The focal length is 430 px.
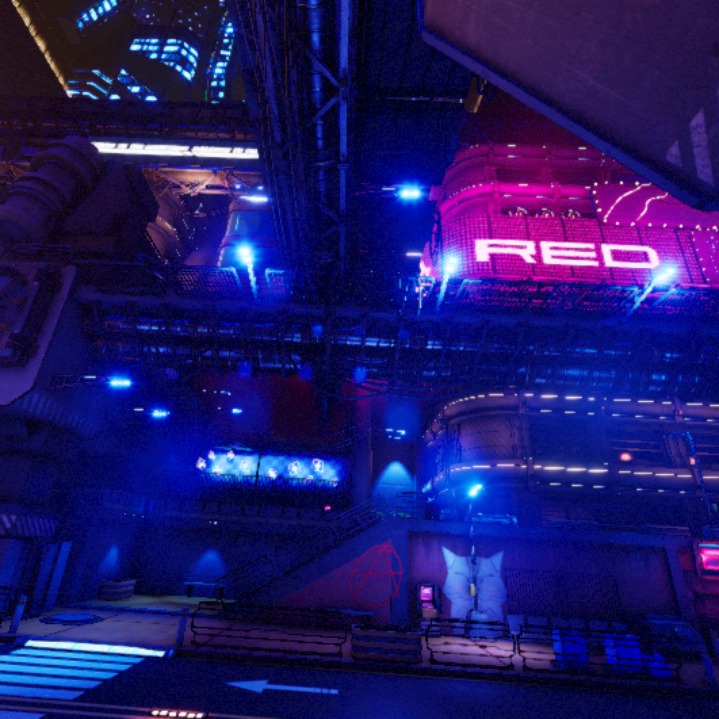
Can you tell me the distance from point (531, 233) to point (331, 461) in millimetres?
23722

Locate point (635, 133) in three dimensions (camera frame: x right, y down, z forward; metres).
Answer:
(3.55, -2.93, 5.74)

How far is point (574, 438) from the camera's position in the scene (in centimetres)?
2985

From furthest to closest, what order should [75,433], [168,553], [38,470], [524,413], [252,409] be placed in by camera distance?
[252,409] → [524,413] → [168,553] → [75,433] → [38,470]

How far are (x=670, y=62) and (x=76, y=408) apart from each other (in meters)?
21.5

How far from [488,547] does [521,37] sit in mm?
20573

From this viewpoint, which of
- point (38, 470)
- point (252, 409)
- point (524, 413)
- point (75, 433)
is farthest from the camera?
point (252, 409)

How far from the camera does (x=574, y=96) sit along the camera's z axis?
5977 mm

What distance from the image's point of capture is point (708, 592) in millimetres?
21380

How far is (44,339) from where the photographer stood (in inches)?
644

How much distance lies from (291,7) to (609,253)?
103ft

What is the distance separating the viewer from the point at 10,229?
852 inches

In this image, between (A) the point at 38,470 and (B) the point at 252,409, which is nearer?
(A) the point at 38,470

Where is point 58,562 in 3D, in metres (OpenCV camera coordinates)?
(-12.98, 8.74, 18.18)

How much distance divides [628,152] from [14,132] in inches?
2555

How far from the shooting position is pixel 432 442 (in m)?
38.4

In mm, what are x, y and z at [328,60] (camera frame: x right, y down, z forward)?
(-806, -7572, 10744)

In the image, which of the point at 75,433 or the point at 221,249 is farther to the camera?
the point at 221,249

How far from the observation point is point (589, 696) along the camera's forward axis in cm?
1278

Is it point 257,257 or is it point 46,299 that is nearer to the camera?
point 46,299

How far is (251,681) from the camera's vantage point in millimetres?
11510

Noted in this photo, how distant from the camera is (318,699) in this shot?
10.6m

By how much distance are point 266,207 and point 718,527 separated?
43.9m
